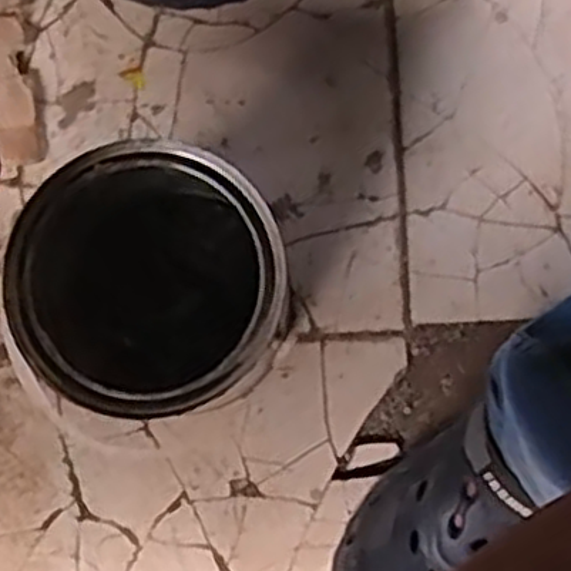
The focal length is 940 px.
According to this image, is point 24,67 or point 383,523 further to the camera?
point 24,67

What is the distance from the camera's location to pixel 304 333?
658mm

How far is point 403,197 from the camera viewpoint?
66.6 cm

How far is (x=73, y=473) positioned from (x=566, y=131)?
42.0 centimetres

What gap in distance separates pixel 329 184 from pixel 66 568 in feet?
1.053

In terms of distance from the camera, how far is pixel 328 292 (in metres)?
0.660

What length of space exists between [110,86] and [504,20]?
292 mm

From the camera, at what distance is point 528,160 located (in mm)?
663

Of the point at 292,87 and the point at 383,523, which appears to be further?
the point at 292,87

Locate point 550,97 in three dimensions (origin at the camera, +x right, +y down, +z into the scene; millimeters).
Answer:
(189, -134, 660)

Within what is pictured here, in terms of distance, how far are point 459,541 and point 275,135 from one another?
304 mm

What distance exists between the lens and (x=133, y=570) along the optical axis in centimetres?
64.7

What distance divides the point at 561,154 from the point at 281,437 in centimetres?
28.1

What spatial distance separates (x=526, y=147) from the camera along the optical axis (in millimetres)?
663

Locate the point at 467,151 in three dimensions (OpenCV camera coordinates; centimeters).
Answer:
(13.1, -9.6, 66.6)

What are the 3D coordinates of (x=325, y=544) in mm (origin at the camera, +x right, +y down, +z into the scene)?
(28, 177, 647)

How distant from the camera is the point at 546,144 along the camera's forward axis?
66.2 centimetres

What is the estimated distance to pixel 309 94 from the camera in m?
0.678

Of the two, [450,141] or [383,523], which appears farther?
[450,141]

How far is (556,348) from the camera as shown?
0.498 meters

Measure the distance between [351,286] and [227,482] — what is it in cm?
16.0
